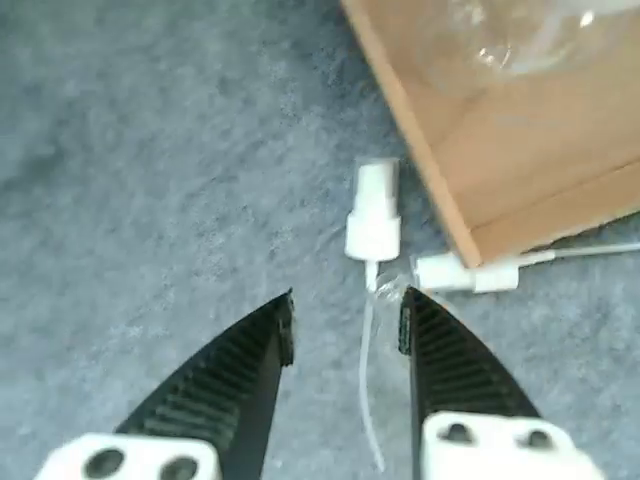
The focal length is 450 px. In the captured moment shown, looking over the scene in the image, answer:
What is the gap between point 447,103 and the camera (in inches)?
7.12

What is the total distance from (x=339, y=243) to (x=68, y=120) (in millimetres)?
129

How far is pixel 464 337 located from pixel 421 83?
109 mm

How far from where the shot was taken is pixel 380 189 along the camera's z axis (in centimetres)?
17.8

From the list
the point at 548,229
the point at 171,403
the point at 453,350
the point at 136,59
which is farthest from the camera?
the point at 136,59

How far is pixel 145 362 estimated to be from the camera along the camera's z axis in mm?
227

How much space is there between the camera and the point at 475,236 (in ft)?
0.606

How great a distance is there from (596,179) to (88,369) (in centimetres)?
25.1

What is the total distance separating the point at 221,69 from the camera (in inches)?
7.30

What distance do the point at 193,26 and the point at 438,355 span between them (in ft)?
0.514

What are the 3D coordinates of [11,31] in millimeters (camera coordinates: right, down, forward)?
(-129, -87, 187)

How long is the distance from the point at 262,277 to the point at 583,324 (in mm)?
146

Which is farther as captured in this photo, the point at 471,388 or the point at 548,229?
the point at 548,229

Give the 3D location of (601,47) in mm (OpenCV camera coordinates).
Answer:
(107, -73, 172)

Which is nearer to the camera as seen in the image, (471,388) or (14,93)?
(471,388)

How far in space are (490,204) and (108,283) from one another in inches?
7.00

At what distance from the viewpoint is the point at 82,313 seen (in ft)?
0.727

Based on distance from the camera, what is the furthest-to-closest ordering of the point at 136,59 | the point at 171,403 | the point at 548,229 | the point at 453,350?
the point at 136,59, the point at 548,229, the point at 453,350, the point at 171,403

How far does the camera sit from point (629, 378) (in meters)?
0.208

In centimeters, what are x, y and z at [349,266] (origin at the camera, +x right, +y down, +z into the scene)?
(1.4, 1.2, 20.5)

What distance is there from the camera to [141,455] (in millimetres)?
71

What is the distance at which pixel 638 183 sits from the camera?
0.162 m

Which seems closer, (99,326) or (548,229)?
(548,229)
